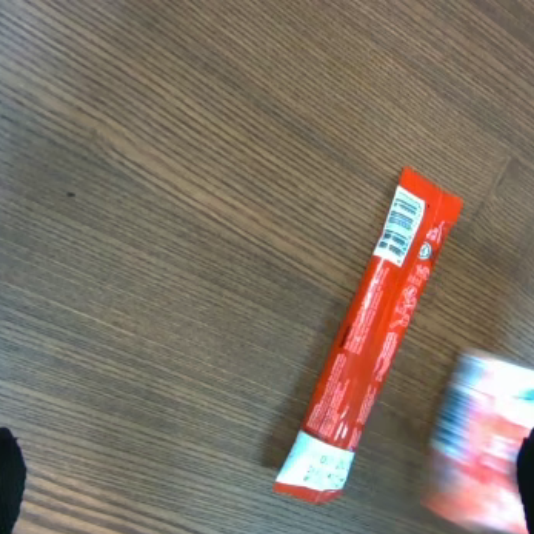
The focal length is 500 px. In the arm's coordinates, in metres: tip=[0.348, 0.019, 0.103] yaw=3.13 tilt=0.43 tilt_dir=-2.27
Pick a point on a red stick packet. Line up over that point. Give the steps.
Red stick packet: pixel (423, 210)
Spot straight below the gripper: (193, 322)
Error right in the image ~ 0.105 m
Error up in the image ~ 0.047 m
Image right, in the arm's axes = (cos(yaw), sin(yaw)) = (cos(3.13), sin(3.13)) = (-1.000, 0.012)
Image up, in the arm's axes = (-sin(yaw), cos(yaw)) = (-0.012, -1.000)
Move = error right * image right + error up * image up = 0.105 * (-1.000, 0.012) + 0.047 * (-0.012, -1.000) = (-0.106, -0.046) m
New position = tip + move = (0.348, 0.019) + (-0.106, -0.046) = (0.242, -0.027) m
Distance to move = sqrt((-0.106)**2 + (-0.046)**2) = 0.116 m
Lined up to begin with (within 0.02 m)? 0.116 >= 0.02, so no
